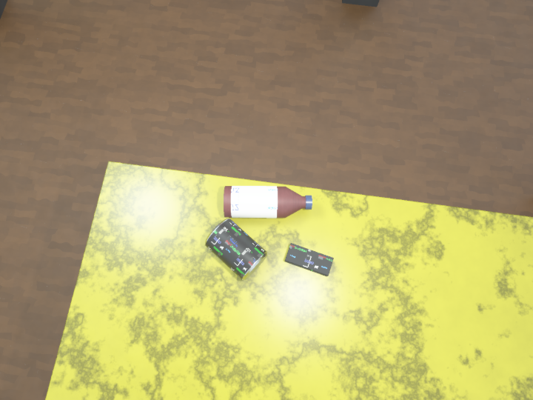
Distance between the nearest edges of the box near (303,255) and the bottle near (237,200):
5.3 cm
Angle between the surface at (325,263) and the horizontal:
0 degrees
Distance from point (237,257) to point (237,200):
11.5 cm
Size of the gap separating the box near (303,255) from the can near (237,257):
3.8 cm
